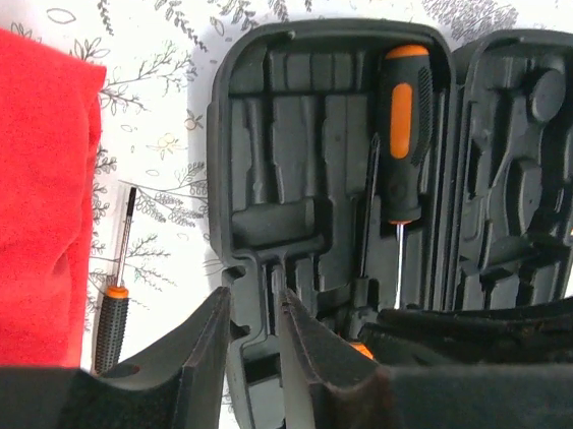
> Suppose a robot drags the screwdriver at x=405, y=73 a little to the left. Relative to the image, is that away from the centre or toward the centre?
toward the centre
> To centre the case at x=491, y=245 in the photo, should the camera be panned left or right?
right
